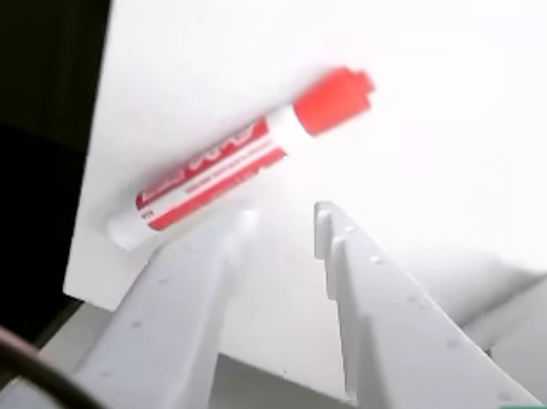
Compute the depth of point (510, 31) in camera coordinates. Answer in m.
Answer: 0.214 m
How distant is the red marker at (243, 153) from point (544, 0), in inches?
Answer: 4.9 in
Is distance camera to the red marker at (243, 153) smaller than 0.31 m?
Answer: Yes
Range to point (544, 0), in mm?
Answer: 208 mm
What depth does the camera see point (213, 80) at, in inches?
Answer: 9.5 in
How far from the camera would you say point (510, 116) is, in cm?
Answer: 22.6 cm
